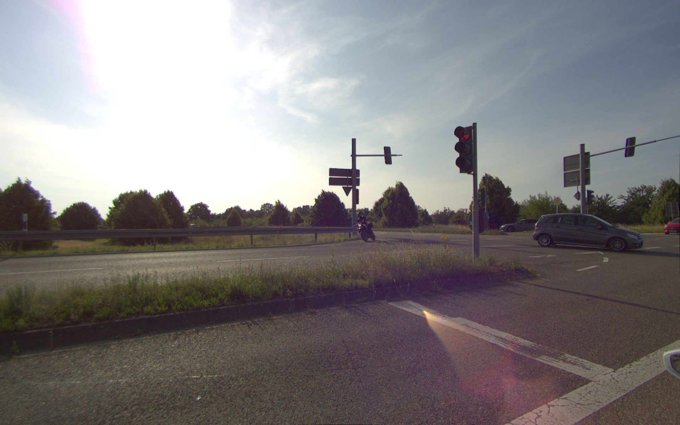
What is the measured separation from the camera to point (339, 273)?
720 cm

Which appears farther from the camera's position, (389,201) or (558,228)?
(389,201)

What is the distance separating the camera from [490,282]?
298 inches

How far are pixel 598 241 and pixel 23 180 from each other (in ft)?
119

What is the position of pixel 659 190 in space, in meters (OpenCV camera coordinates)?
(49.93, -3.81, 54.89)

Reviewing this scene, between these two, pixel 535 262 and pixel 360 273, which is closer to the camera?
pixel 360 273

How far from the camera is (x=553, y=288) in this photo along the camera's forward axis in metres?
6.96

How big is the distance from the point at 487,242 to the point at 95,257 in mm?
16357

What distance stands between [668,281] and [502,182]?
43.0 m

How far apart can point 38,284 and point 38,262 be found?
337 centimetres

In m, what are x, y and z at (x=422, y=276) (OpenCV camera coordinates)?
(1.64, 1.22, 7.17)

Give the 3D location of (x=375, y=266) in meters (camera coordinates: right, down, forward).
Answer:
(0.68, 1.01, 7.10)

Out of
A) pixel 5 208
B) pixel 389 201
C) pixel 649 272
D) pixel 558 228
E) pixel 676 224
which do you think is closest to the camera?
pixel 649 272

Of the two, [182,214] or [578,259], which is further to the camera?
[182,214]

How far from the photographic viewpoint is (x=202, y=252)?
11868 mm

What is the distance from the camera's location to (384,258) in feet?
23.3

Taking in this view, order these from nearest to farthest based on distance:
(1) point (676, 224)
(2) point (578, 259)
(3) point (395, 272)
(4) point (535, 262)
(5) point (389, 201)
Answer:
(3) point (395, 272) → (4) point (535, 262) → (2) point (578, 259) → (1) point (676, 224) → (5) point (389, 201)

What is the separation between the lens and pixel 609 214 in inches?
2603

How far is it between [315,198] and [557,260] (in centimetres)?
5776

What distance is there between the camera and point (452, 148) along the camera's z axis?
8.92m

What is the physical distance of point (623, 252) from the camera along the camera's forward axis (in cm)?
1345

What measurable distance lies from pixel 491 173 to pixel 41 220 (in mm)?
49839

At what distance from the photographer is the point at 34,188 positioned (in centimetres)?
2638
